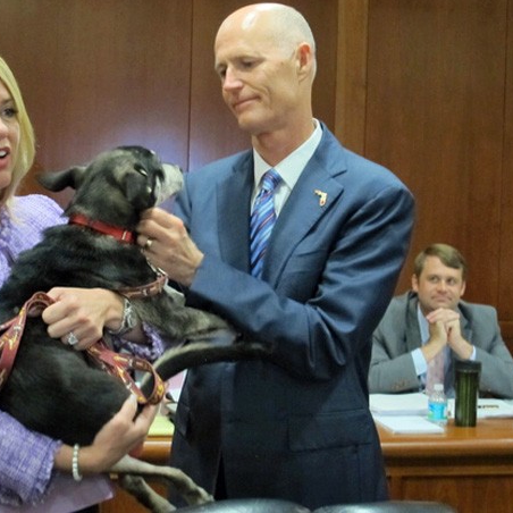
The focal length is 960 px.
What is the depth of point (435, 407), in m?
3.520
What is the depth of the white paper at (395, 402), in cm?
369.5
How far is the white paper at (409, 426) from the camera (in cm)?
335.7
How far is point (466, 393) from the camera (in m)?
3.441
